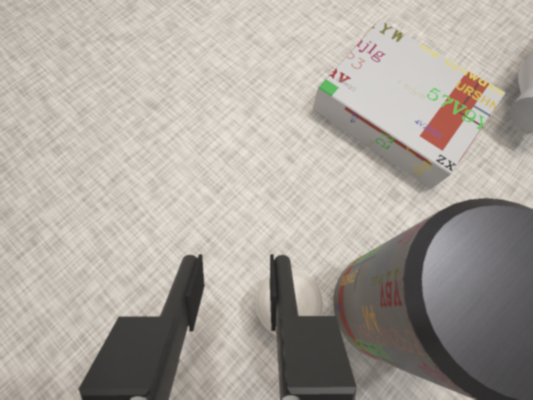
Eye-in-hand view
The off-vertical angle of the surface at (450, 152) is 90 degrees.
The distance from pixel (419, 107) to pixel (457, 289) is 16.8 centimeters.
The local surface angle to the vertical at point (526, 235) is 90 degrees.
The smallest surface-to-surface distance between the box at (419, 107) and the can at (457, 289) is 5.9 centimeters.
